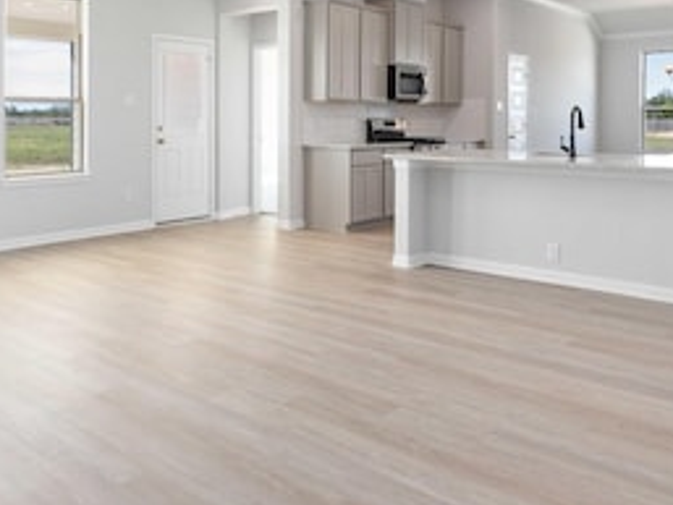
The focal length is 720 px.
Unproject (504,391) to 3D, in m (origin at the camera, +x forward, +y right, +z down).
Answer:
(3.44, 0.70, 0.57)

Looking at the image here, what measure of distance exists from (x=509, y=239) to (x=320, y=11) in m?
3.45

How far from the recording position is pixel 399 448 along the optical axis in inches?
112

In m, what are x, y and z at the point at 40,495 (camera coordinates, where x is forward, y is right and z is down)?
(2.33, -0.96, 0.77)

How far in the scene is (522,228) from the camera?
5.64 meters

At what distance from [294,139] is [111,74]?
211 centimetres

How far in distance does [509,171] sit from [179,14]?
4.11 m

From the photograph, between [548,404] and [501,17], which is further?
[501,17]

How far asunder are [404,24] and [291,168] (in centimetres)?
250

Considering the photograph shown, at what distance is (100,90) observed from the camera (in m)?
6.83

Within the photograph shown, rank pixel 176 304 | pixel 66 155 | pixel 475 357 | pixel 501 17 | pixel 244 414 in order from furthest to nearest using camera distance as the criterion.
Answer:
pixel 501 17 > pixel 66 155 > pixel 176 304 > pixel 475 357 > pixel 244 414

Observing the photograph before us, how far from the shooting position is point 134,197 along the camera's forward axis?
290 inches

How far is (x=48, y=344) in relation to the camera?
12.3 ft

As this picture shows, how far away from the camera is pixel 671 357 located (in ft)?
13.1

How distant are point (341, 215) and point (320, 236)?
494mm

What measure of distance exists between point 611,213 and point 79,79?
4861mm

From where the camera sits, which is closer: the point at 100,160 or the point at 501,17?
the point at 100,160

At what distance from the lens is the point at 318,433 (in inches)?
115

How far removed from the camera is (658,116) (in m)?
14.9

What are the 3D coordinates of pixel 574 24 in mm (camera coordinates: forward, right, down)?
(13385, 4279, -4225)

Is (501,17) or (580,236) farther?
(501,17)

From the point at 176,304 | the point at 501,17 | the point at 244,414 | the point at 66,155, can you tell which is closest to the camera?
the point at 244,414

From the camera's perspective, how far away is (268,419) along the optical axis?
9.85 feet
